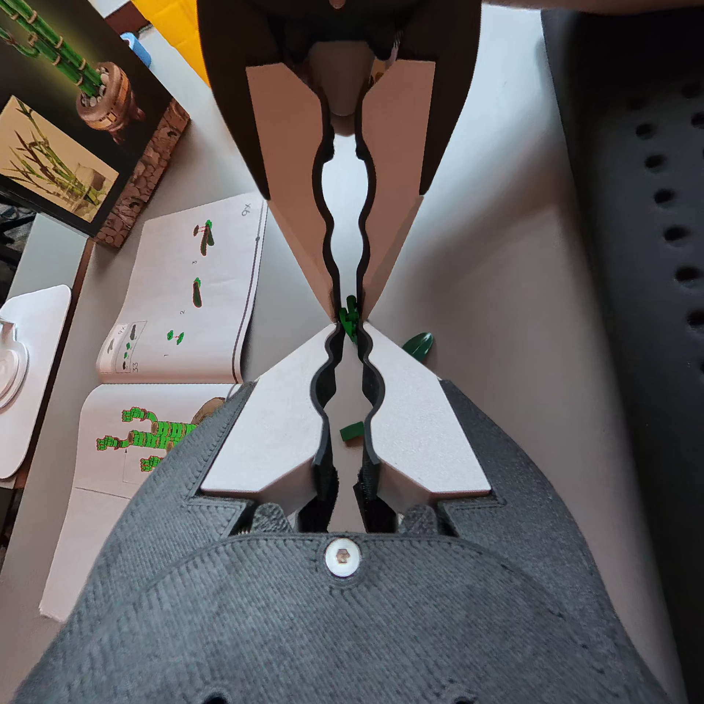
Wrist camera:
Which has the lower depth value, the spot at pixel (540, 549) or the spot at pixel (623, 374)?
The spot at pixel (540, 549)

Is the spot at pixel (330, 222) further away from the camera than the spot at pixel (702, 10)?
No

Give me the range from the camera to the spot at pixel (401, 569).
Around 5 cm

